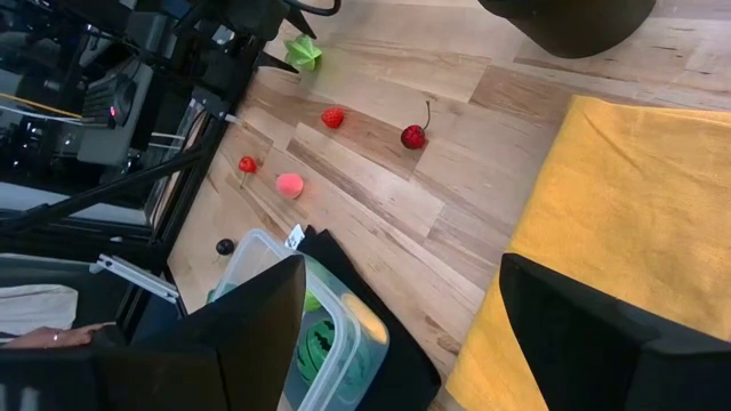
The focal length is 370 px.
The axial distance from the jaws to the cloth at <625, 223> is 11 centimeters.
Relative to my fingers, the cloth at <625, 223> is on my right.
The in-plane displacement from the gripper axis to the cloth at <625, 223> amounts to 14 centimeters to the right and 3 centimeters down.
